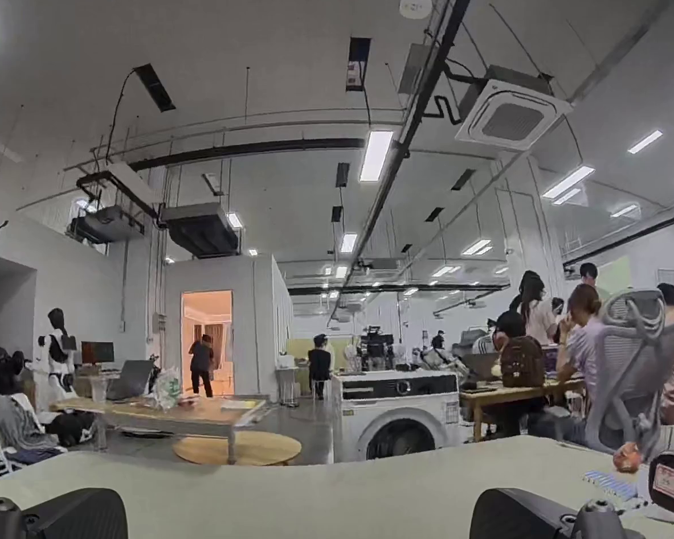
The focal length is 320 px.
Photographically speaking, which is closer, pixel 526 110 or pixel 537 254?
pixel 526 110

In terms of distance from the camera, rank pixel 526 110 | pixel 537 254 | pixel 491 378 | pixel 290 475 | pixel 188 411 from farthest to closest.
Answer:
pixel 537 254
pixel 526 110
pixel 491 378
pixel 188 411
pixel 290 475

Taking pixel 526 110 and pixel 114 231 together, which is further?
pixel 114 231

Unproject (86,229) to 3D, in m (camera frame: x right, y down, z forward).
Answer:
(-4.363, -0.949, 4.643)

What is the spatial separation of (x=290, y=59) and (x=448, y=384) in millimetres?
4854

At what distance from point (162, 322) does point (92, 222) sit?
2410mm

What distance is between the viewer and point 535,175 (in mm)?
6415

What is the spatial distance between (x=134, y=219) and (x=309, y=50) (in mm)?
4131

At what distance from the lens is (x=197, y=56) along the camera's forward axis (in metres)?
3.915

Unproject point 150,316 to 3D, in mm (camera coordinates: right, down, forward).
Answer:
(-3497, 781, 5369)

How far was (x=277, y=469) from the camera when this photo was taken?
3.128 ft

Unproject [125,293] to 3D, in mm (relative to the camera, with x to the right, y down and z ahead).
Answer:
(-3970, 316, 5265)

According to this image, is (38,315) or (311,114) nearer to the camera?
(38,315)

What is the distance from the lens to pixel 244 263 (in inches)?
251.99

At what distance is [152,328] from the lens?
537.4 cm

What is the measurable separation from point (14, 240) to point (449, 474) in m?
5.338

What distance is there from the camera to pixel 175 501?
615 millimetres

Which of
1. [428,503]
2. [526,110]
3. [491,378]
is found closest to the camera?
[428,503]

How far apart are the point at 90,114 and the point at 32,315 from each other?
11.775 ft

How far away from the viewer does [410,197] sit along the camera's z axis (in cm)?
856.2

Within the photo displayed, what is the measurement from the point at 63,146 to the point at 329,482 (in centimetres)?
721.8

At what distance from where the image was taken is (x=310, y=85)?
483.0 cm

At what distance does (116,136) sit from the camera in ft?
16.300
